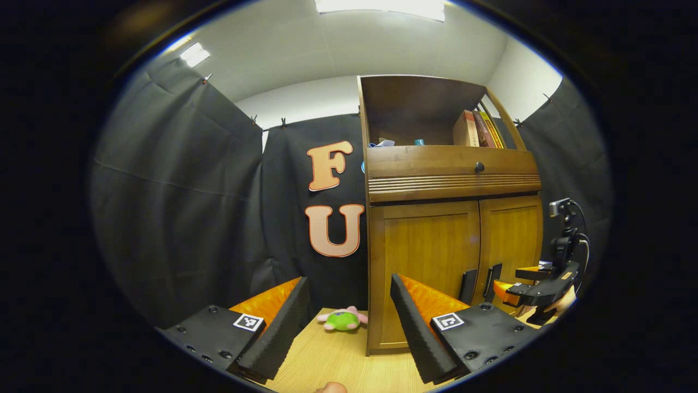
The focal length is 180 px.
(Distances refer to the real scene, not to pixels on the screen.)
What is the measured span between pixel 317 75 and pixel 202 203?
2329 millimetres

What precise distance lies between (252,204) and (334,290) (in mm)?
722

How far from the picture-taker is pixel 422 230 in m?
0.37

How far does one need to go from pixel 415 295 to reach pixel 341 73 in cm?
260.0

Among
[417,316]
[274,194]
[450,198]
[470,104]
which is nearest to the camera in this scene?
[417,316]

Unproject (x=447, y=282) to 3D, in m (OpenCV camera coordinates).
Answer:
(0.248, 0.236, 0.336)

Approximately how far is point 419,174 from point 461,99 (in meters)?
0.59

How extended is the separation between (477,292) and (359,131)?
109.1cm

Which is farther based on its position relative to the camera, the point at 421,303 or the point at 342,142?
the point at 342,142

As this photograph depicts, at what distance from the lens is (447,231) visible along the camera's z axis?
0.36 metres

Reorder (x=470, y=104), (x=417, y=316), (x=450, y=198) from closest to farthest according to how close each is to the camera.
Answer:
1. (x=417, y=316)
2. (x=450, y=198)
3. (x=470, y=104)

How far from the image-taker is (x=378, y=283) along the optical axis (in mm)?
364

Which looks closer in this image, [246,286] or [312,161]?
[246,286]

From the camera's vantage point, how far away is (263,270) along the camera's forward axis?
802mm

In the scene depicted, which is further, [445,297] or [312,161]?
[312,161]

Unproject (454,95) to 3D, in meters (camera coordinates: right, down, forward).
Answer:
(0.474, -0.520, 0.534)

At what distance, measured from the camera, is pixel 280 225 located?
94.3 centimetres

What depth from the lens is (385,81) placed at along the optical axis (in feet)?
1.82

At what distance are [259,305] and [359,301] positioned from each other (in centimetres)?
97.6

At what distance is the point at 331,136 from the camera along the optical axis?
105.0 cm

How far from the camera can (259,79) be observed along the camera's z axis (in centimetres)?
174.0

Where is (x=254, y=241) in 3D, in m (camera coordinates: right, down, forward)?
(-0.497, 0.257, 0.812)

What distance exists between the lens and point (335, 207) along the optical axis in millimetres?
945
